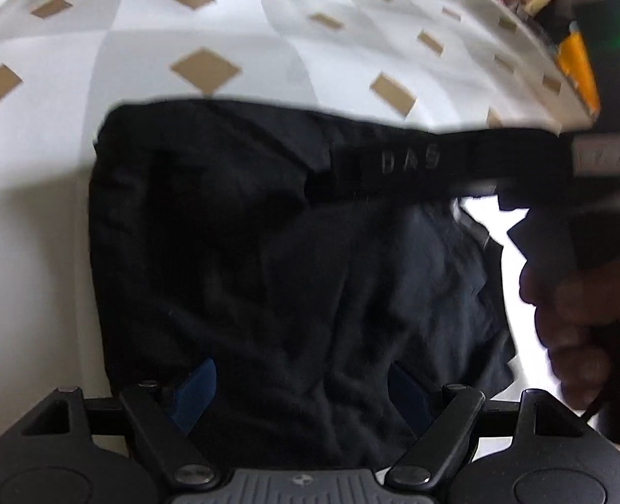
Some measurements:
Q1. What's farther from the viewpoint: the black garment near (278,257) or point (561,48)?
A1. Point (561,48).

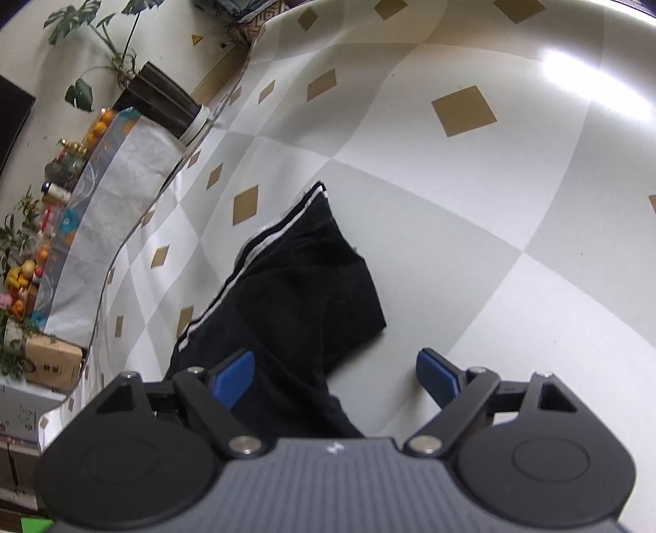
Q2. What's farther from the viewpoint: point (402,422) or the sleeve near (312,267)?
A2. The sleeve near (312,267).

